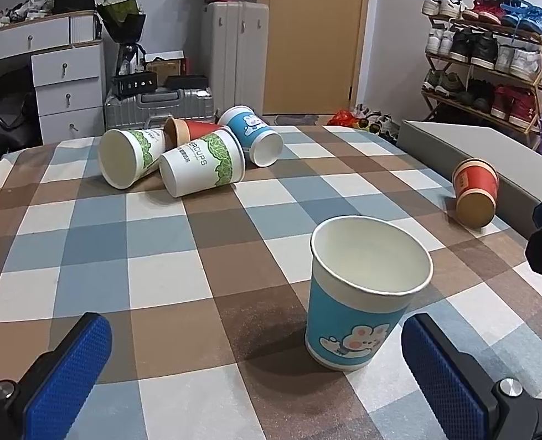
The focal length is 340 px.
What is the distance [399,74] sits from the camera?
6.645 ft

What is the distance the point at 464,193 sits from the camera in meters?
0.37

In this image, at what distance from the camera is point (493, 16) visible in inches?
40.52

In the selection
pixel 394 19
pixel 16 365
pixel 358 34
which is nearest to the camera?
pixel 16 365

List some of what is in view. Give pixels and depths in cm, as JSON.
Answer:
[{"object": "red cup", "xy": [475, 193], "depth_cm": 36.0}, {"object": "long grey box", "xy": [506, 169], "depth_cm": 44.9}, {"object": "checked tablecloth", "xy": [168, 263], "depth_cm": 28.0}]

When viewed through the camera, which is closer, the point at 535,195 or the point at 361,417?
the point at 361,417

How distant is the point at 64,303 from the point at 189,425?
0.14 metres

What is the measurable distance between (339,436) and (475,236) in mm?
312

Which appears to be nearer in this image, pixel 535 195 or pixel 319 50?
pixel 535 195

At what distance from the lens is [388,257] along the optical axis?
20.8 centimetres

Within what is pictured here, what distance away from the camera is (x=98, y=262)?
0.882 ft

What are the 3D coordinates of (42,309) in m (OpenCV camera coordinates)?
(-0.175, 0.069, 0.214)

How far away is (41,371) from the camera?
0.07 meters

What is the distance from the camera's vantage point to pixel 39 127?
142.4cm

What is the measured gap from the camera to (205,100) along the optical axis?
136.4cm

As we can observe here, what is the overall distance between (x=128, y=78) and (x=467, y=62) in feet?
4.79

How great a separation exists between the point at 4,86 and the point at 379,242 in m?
2.06

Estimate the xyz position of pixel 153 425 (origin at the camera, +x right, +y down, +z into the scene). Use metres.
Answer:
(-0.065, 0.116, 0.158)
